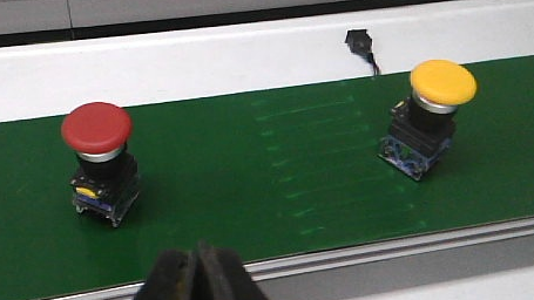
From this vantage point, how far off is the red button at (96, 128), in centimetres? Digits only. 31.4
will need to grip the red button at (96, 128), how wide is it
In centimetres, please. Digits only. 3.7
